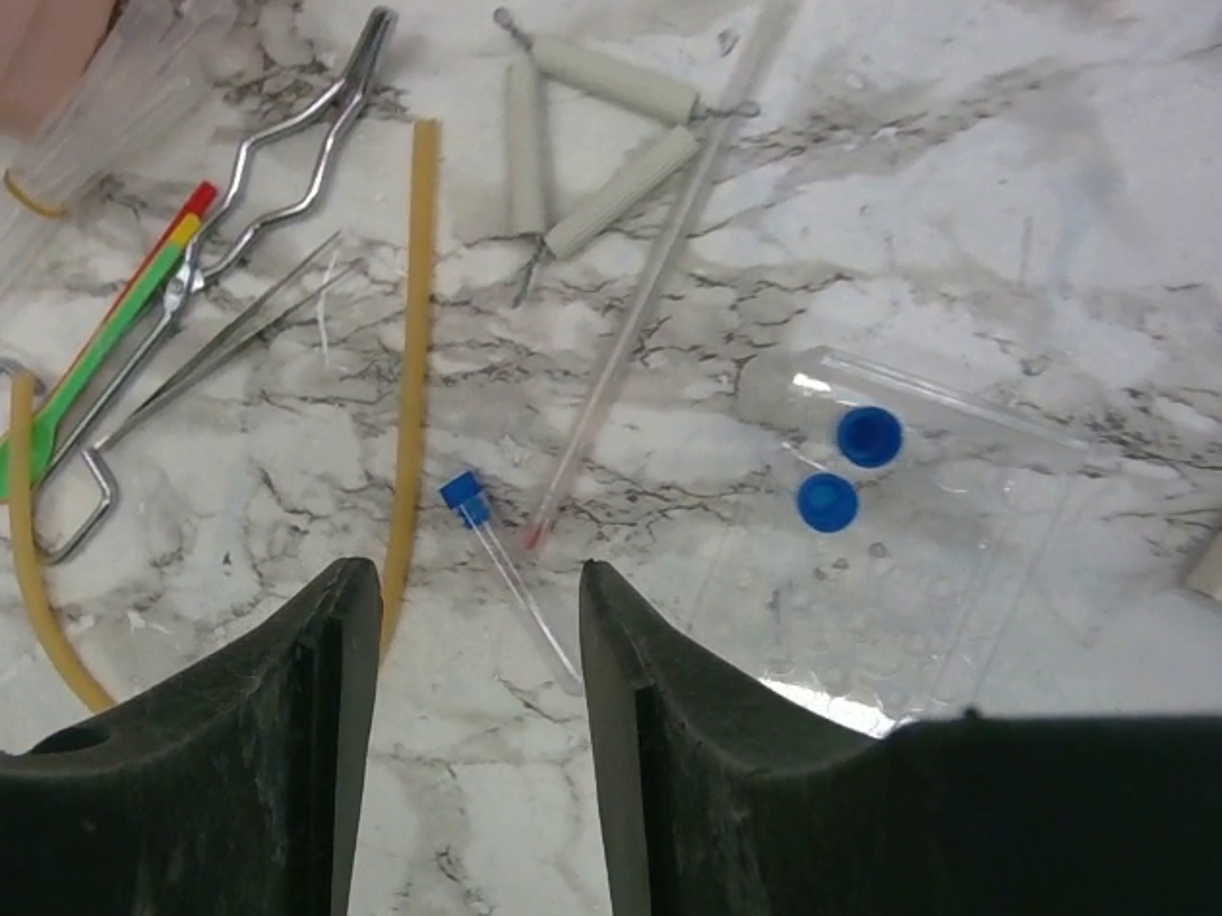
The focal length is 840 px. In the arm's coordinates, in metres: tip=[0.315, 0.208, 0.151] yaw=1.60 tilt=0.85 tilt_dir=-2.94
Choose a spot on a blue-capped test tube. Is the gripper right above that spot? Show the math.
Blue-capped test tube: at (504, 562)
Going straight down, the gripper lands at: (569, 509)
Offset right in the image ≈ -0.023 m
Offset up in the image ≈ -0.018 m
Image right, in the arm's axes = (cos(yaw), sin(yaw)) = (cos(1.60), sin(1.60)) = (-0.029, 1.000)
Image up, in the arm's axes = (-sin(yaw), cos(yaw)) = (-1.000, -0.029)
Move = offset right × image right + offset up × image up = -0.023 × (-0.029, 1.000) + (-0.018) × (-1.000, -0.029) = (0.019, -0.022) m
Goal = tip + move = (0.315, 0.208) + (0.019, -0.022) = (0.334, 0.186) m
Length of the move = √(0.019² + (-0.022)²) = 0.029 m
Lined up (within 0.02 m)? 0.029 ≥ 0.02, so no
